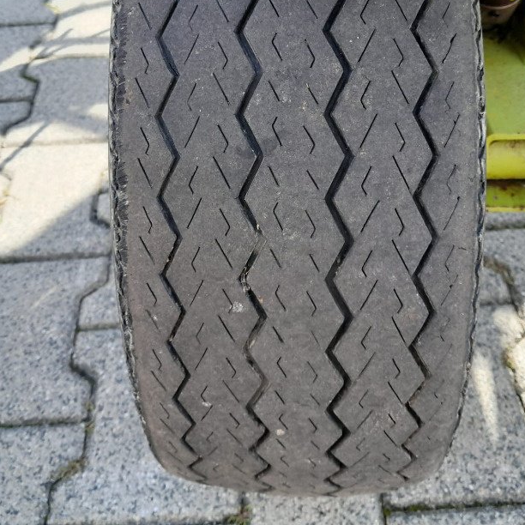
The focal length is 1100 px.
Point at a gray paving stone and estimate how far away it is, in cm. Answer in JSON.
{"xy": [494, 437], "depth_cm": 95.3}
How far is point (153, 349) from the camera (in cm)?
73.4
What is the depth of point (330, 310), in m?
0.707
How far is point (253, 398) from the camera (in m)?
0.735
